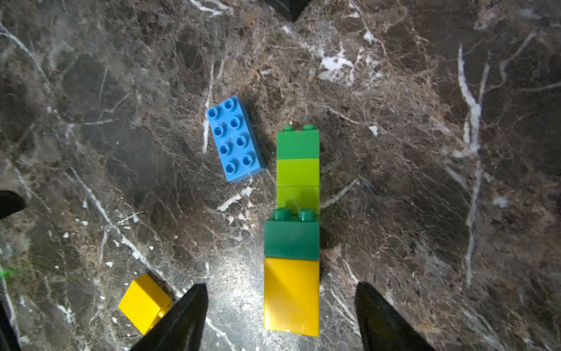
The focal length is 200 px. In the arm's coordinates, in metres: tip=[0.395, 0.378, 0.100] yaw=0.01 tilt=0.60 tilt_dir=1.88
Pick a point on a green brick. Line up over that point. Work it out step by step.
Green brick: at (291, 234)
Spot straight below the gripper: (284, 279)
Gap right in the image ~ 0.003 m
Gap up in the image ~ 0.023 m
Image right, in the arm's axes = (cos(yaw), sin(yaw)) = (cos(0.01), sin(0.01)) = (1.000, 0.010)
Image up, in the arm's axes = (-sin(yaw), cos(yaw)) = (-0.010, 1.000)
Move = gap right * image right + gap up * image up = 0.003 * (1.000, 0.010) + 0.023 * (-0.010, 1.000) = (0.003, 0.023) m
Target = tip + move = (0.395, 0.378) + (0.003, 0.023) = (0.398, 0.401) m
Distance to move = sqrt(0.003**2 + 0.023**2) = 0.023 m
Already lined up (within 0.02 m)? 0.023 >= 0.02, so no
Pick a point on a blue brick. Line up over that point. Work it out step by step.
Blue brick: at (230, 125)
Spot straight below the gripper: (284, 279)
Gap right in the image ~ -0.053 m
Gap up in the image ~ 0.102 m
Image right, in the arm's axes = (cos(yaw), sin(yaw)) = (cos(0.01), sin(0.01)) = (1.000, 0.010)
Image up, in the arm's axes = (-sin(yaw), cos(yaw)) = (-0.010, 1.000)
Move = gap right * image right + gap up * image up = -0.053 * (1.000, 0.010) + 0.102 * (-0.010, 1.000) = (-0.054, 0.101) m
Target = tip + move = (0.395, 0.378) + (-0.054, 0.101) = (0.341, 0.479) m
Distance to move = sqrt((-0.054)**2 + 0.101**2) = 0.115 m
Already lined up (within 0.02 m)? 0.115 >= 0.02, so no
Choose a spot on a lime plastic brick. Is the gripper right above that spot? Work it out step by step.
Lime plastic brick: at (297, 171)
Spot straight below the gripper: (284, 279)
Gap right in the image ~ 0.004 m
Gap up in the image ~ 0.062 m
Image right, in the arm's axes = (cos(yaw), sin(yaw)) = (cos(0.01), sin(0.01)) = (1.000, 0.010)
Image up, in the arm's axes = (-sin(yaw), cos(yaw)) = (-0.010, 1.000)
Move = gap right * image right + gap up * image up = 0.004 * (1.000, 0.010) + 0.062 * (-0.010, 1.000) = (0.003, 0.062) m
Target = tip + move = (0.395, 0.378) + (0.003, 0.062) = (0.398, 0.440) m
Distance to move = sqrt(0.003**2 + 0.062**2) = 0.062 m
Lined up (within 0.02 m)? 0.062 >= 0.02, so no
